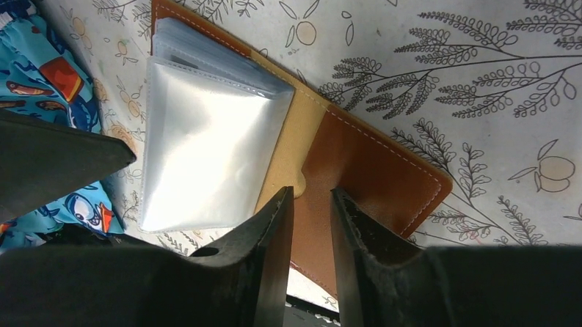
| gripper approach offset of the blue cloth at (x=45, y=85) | 9.9 cm |
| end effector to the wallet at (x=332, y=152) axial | 1.0 cm |
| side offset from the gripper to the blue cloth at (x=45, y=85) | Left: 18.9 cm |
